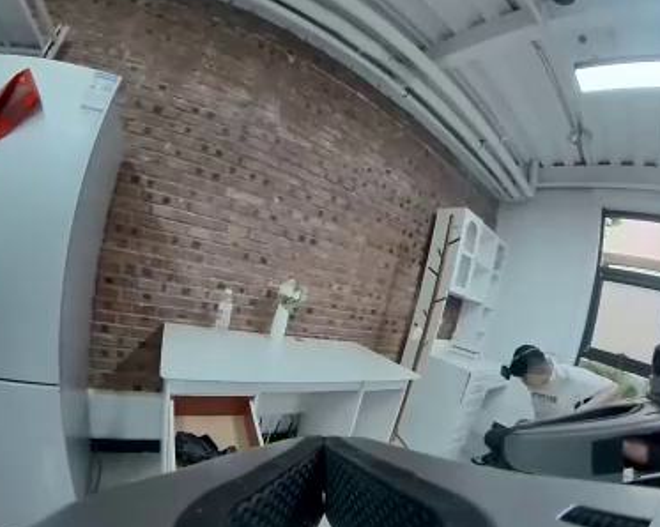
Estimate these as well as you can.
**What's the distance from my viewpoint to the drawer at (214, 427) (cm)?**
78.5 cm

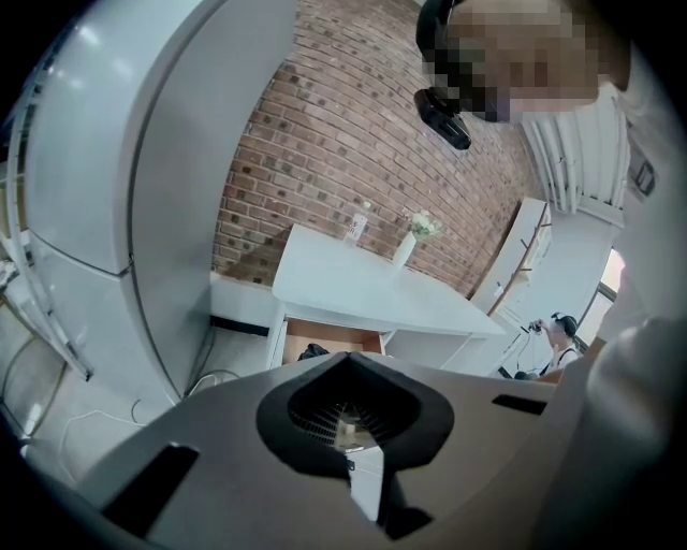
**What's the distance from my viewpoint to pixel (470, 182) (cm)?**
87.9 cm

